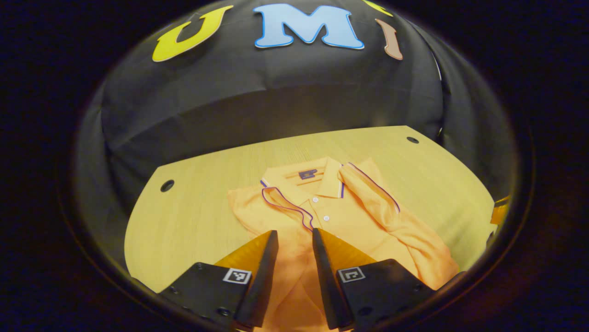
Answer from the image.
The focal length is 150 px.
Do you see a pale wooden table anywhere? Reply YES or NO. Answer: YES
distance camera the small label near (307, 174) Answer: 33.5 centimeters
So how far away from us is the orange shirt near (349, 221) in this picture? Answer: 22.1 centimeters
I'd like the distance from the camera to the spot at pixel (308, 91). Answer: 44.6 centimeters
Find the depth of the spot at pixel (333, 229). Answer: 21.3 centimeters
